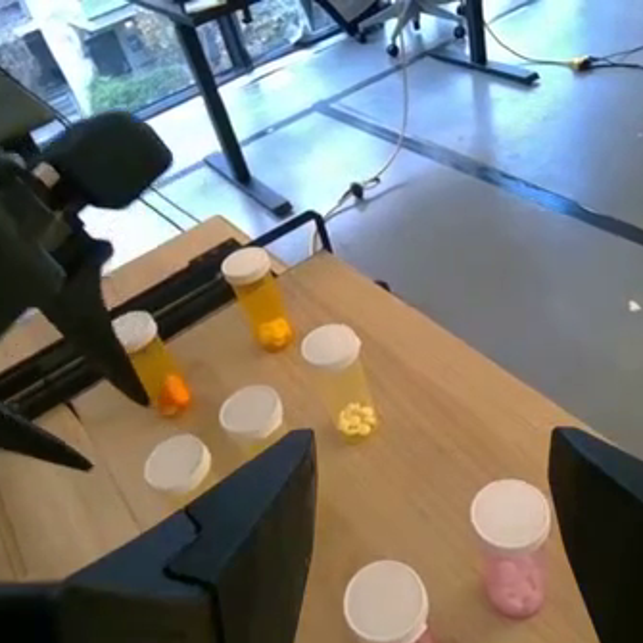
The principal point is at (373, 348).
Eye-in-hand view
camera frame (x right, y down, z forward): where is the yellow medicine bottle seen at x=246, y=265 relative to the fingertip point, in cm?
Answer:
(-8.8, -6.3, 23.8)
